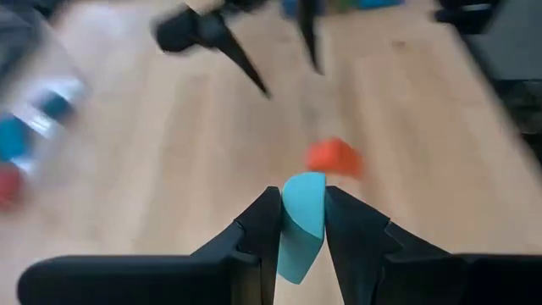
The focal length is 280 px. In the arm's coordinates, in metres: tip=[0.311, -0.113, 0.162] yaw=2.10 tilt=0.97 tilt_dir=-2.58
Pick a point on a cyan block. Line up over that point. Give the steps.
Cyan block: at (301, 221)
Where the gripper would land: (298, 203)
Gap right in the picture ≈ 0.001 m
Gap up in the picture ≈ -0.011 m
Picture right, in the arm's axes = (cos(yaw), sin(yaw)) = (cos(2.10), sin(2.10)) = (-0.505, 0.863)
Picture up, in the arm's axes = (-sin(yaw), cos(yaw)) = (-0.863, -0.505)
Move = gap right × picture right + gap up × picture up = 0.001 × (-0.505, 0.863) + (-0.011) × (-0.863, -0.505) = (0.009, 0.006) m
New position = tip + move = (0.311, -0.113) + (0.009, 0.006) = (0.320, -0.107) m
Distance to move = √(0.009² + 0.006²) = 0.011 m
Lined up to begin with (within 0.02 m)? 0.011 < 0.02, so yes
